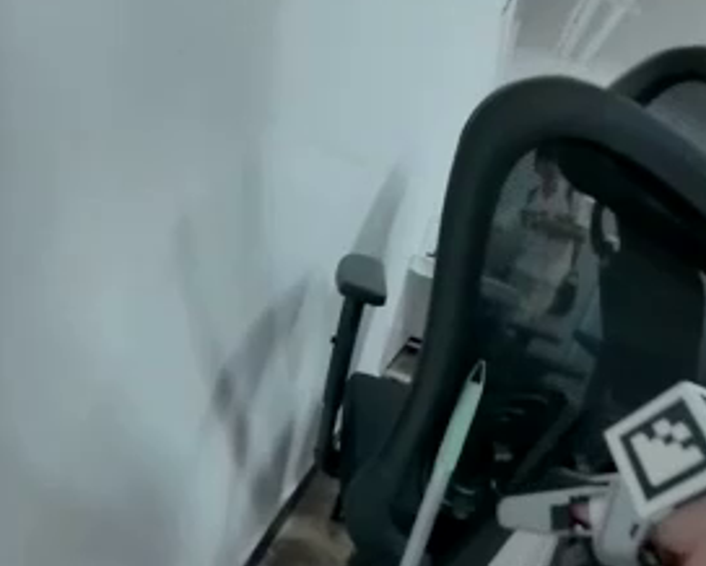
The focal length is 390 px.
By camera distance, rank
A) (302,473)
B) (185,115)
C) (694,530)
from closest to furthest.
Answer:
(694,530)
(185,115)
(302,473)

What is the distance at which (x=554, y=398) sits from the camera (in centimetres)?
41.0

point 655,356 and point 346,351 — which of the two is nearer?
point 655,356

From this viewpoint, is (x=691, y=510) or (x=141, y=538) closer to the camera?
(x=691, y=510)

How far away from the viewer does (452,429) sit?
1.259 feet

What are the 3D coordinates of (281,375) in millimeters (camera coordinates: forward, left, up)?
(788, 145, -175)

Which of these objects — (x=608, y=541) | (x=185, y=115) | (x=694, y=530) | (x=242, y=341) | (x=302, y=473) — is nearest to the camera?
(x=694, y=530)

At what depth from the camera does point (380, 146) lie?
0.968 m

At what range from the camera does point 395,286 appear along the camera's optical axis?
1735 millimetres

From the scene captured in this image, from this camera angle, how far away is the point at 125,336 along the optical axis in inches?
14.83

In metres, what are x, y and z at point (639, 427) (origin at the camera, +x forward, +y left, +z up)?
(0.189, -0.178, -0.082)

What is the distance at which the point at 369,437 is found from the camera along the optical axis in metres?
0.653

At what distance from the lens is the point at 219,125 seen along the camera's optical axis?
43.1 centimetres

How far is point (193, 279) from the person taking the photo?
46.5 cm

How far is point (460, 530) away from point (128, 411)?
1.391 ft

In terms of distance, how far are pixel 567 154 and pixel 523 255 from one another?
9.6 cm

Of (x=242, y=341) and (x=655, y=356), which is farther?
(x=242, y=341)

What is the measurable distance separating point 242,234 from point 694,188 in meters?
0.489

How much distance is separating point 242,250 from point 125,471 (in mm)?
298

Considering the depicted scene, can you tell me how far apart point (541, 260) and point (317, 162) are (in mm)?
457

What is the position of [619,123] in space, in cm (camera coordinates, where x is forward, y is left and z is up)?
(21.6, -15.4, 11.3)

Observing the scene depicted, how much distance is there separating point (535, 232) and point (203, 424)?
488 mm

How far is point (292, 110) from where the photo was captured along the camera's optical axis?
55.3 cm
